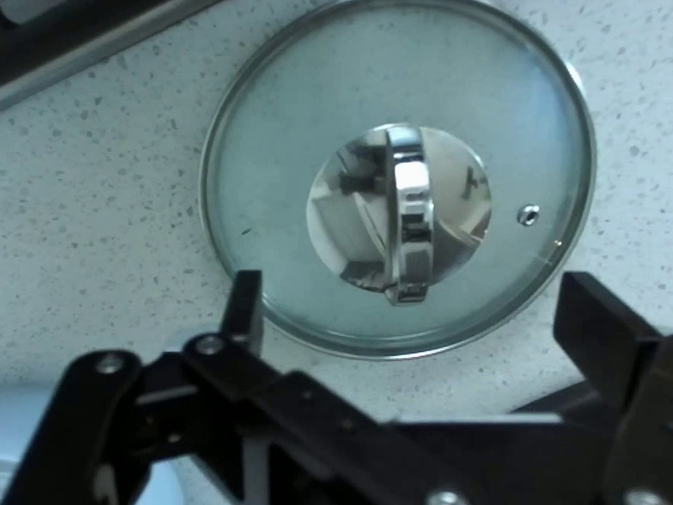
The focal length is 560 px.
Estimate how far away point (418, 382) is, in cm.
30.7
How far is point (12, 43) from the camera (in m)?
0.18
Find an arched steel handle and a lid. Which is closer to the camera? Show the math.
Arched steel handle: pixel (411, 209), depth ≈ 19.7 cm
Lid: pixel (358, 193), depth ≈ 25.5 cm
Depths: 19.7 < 25.5
Answer: arched steel handle
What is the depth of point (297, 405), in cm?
9.0
